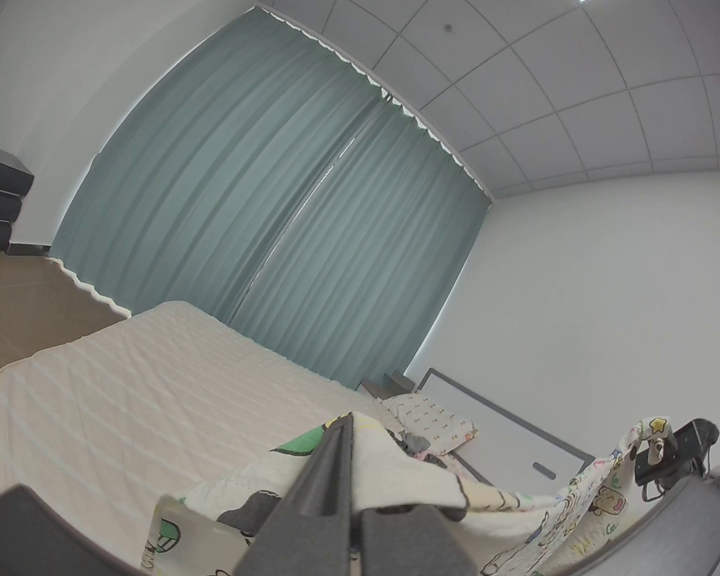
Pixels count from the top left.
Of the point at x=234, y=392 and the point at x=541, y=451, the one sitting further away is the point at x=541, y=451.
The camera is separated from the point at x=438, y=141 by 7.4 ft.
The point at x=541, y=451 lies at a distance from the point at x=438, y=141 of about 9.1 ft.
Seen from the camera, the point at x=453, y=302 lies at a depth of 7.7 ft.
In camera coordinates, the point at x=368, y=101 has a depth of 6.3 ft.
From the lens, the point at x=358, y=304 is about 6.8 ft away.
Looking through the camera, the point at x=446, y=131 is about 7.0 ft away.
